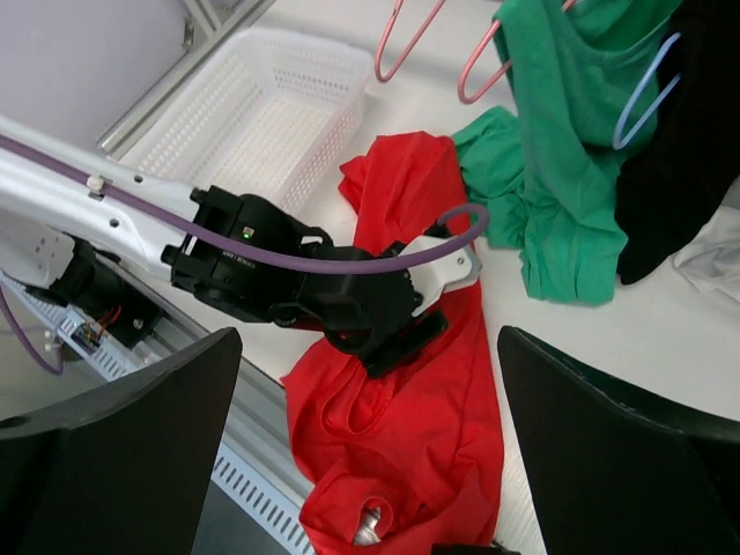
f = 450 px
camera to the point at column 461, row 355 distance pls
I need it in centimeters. The point at column 461, row 355 lies at roughly 50.0 centimeters from the camera.
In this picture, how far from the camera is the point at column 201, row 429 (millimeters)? In camera coordinates, the point at column 201, row 429 has a depth of 117 millimeters.
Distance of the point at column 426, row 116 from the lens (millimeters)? The distance between the lens and the point at column 426, row 116 is 681 millimeters.
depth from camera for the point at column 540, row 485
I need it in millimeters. The point at column 540, row 485 sits 115 millimeters from the camera.
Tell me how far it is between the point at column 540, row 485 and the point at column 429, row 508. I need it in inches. The point at column 540, row 485 and the point at column 429, row 508 are 14.6 inches apart.
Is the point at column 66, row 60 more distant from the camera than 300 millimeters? Yes
